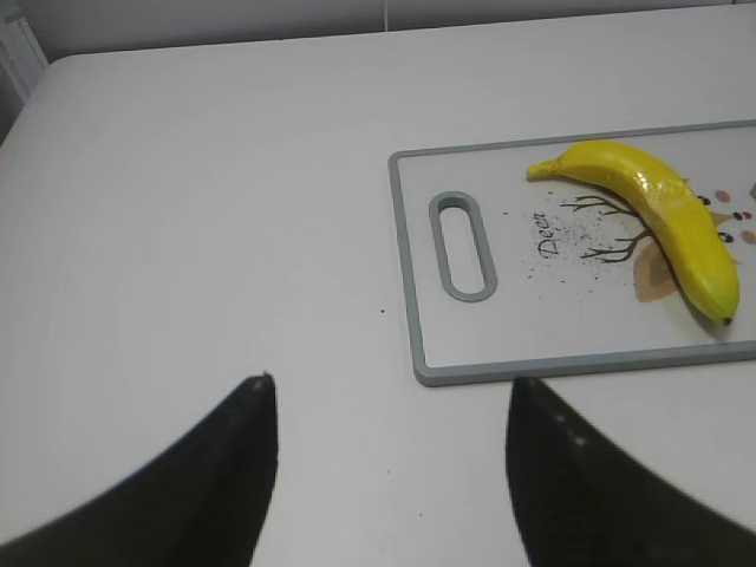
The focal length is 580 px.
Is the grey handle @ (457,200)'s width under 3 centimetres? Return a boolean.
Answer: false
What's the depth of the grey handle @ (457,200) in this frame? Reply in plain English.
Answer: The grey handle @ (457,200) appears at a camera distance of 47.4 centimetres.
